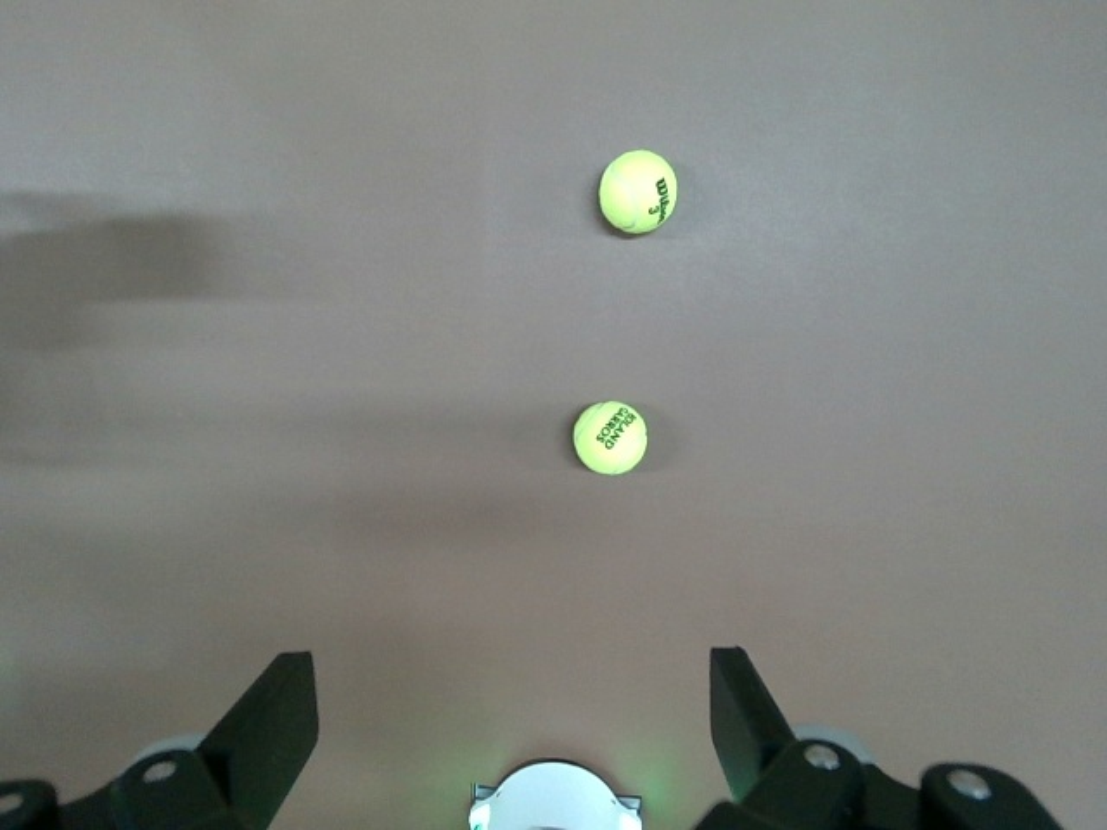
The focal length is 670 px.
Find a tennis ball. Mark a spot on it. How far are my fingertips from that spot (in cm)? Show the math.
Where the fingertips would meet: at (513, 661), depth ~ 16.4 cm
Tennis ball: at (640, 180), depth ~ 55.8 cm
Ahead = object depth - fingertip depth = 55.8 - 16.4 = 39.4 cm
Right of the fingertips ~ 8.0 cm
Down from the fingertips ~ -25.8 cm
Total distance = sqrt(ahead**2 + right**2 + down**2) = sqrt(39.4**2 + 8.0**2 + (-25.8)**2) = 47.8 cm
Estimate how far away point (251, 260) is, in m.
0.646
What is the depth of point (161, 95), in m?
0.621
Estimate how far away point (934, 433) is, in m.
0.641
